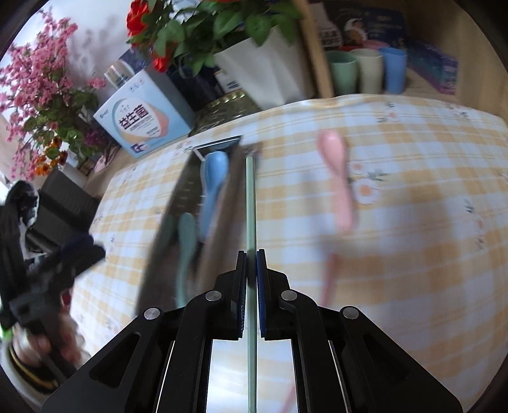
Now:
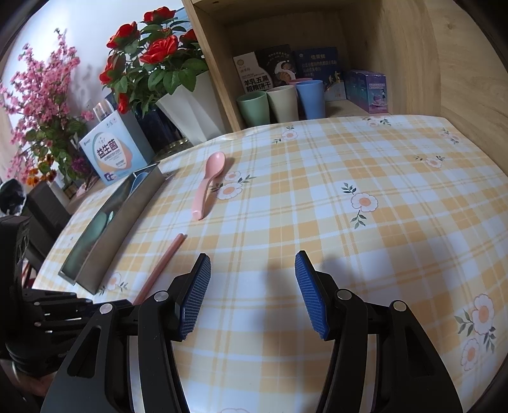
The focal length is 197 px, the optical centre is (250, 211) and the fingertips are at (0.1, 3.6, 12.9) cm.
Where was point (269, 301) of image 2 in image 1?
[433, 321]
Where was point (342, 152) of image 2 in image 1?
[450, 154]
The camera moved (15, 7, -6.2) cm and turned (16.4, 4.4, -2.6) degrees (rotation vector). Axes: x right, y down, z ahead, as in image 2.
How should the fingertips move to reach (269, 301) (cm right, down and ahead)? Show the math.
Match in image 1: (433, 321)
Lens distortion: too large to triangulate
Depth ≈ 14.1 cm
Right of the camera ≈ 1.5 cm
Down from the camera ≈ 7.0 cm
From the fingertips = (right, down, depth) - fingertips = (1.5, 7.0, 14.1) - (0.1, 3.6, 12.9) = (1.4, 3.4, 1.2) cm
Between the fingers? no
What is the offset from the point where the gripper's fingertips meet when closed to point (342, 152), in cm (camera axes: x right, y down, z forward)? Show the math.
Match in image 1: (450, 154)
Lens distortion: too large to triangulate
Depth ≈ 26.3 cm
Right of the camera ≈ 13.8 cm
Down from the camera ≈ -8.8 cm
From the fingertips = (right, down, depth) - fingertips = (13.8, -8.8, 26.3) - (0.1, 3.6, 12.9) = (13.7, -12.4, 13.4) cm
Between the fingers? no
